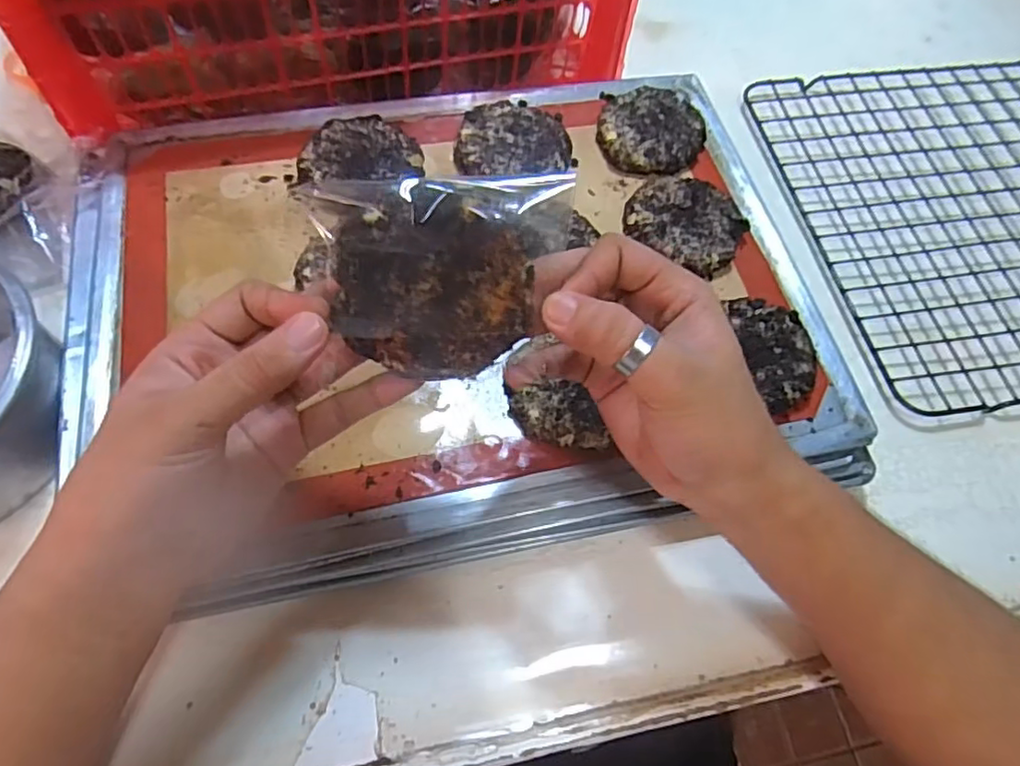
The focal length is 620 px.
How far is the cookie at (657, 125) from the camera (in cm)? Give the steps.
Edge pixels: (595, 132), (706, 132)
Actual size ≈ 8.3 cm
Size in pixels = 706 − 595 = 111 px
Distance from the camera = focal length × actual size / size in pixels = 620 × 8.3 / 111 = 46.4 cm
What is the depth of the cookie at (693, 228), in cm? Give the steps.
Edge pixels: (629, 197), (735, 257)
Actual size ≈ 8.3 cm
Size in pixels = √((735 − 629)² + (257 − 197)²) = 122 px
Distance from the camera = focal length × actual size / size in pixels = 620 × 8.3 / 122 = 42.2 cm
